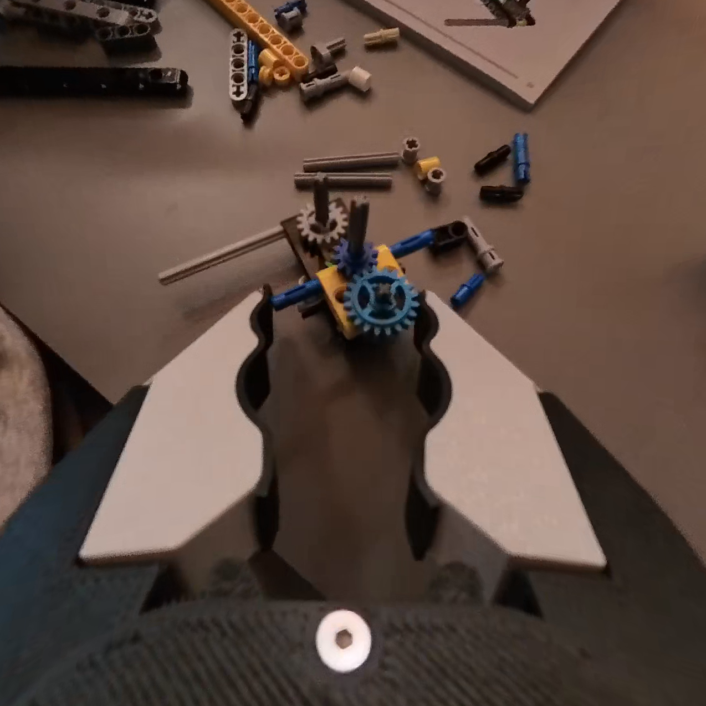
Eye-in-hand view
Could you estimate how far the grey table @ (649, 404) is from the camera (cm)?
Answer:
16.2 cm
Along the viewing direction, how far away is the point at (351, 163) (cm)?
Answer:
17.9 cm
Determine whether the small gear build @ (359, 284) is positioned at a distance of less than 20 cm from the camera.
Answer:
yes
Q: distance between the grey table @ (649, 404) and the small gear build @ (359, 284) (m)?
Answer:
0.115 m
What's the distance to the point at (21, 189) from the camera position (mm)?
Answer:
176 mm
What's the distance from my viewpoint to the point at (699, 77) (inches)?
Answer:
7.8 in
